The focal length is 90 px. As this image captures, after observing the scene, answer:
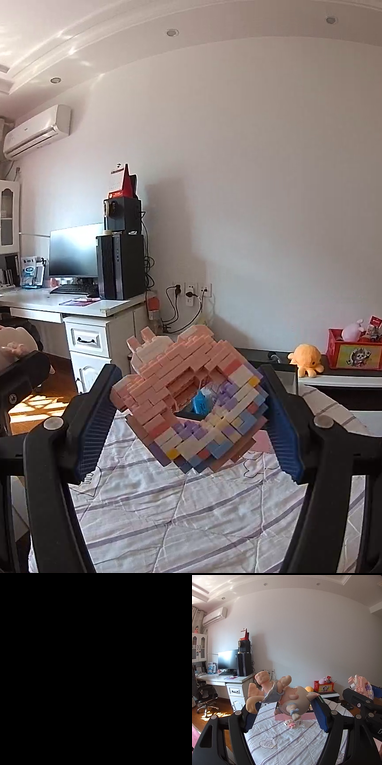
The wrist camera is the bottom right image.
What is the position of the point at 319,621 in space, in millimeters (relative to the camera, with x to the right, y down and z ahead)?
(633, -931, 1488)

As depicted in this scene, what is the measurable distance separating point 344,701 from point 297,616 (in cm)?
205.8

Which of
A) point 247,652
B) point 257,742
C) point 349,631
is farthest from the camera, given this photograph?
point 349,631

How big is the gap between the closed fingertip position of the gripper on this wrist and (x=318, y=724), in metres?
0.35

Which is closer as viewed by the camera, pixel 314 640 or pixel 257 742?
pixel 257 742

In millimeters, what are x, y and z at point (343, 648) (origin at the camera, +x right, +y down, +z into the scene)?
(1155, -450, 1535)

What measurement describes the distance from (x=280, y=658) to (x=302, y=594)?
148.7 cm

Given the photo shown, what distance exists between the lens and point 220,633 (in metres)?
1.54

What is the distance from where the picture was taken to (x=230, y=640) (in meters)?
1.56

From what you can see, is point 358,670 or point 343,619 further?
point 358,670

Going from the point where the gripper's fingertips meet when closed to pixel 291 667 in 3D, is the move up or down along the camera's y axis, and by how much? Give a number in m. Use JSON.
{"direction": "up", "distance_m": 0.082}

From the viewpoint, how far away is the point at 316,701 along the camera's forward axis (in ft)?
0.31

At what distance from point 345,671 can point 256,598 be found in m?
2.47

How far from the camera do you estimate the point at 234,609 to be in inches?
57.72

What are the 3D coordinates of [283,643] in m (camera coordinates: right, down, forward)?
(-0.058, -0.472, 1.556)

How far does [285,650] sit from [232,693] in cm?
113.7

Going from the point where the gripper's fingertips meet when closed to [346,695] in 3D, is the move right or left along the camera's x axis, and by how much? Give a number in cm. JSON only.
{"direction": "right", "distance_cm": 9.2}

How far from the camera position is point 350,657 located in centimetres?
155.3

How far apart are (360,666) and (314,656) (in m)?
1.21

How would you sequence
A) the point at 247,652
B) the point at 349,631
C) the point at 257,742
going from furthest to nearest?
the point at 349,631 > the point at 247,652 > the point at 257,742

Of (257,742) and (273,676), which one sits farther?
(273,676)

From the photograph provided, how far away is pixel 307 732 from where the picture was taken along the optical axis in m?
0.31

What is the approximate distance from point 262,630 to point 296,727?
1629mm

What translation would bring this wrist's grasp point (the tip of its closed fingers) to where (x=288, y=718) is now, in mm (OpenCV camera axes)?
(10, 204, 271)

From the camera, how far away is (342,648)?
1538 millimetres

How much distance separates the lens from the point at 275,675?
5.342ft

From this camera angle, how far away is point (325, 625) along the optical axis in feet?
4.90
